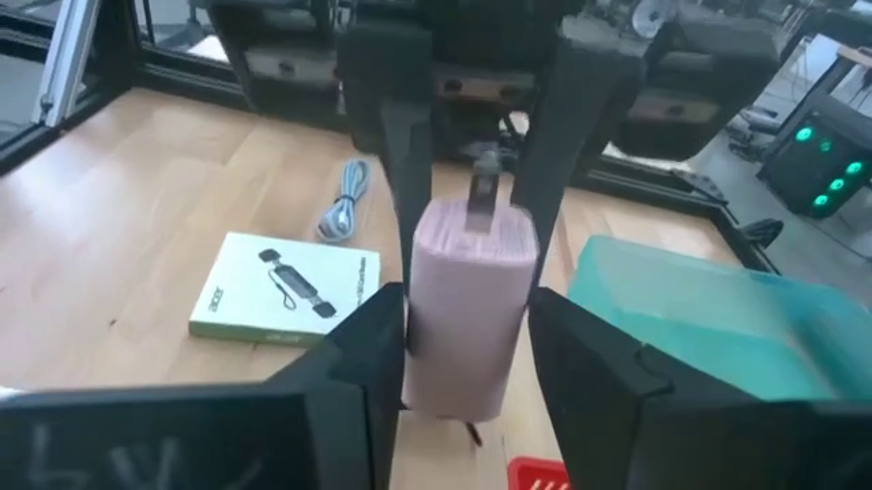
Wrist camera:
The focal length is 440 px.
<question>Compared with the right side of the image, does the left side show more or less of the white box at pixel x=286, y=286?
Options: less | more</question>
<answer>more</answer>
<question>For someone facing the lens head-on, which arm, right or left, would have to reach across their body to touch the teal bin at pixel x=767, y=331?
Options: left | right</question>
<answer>right</answer>
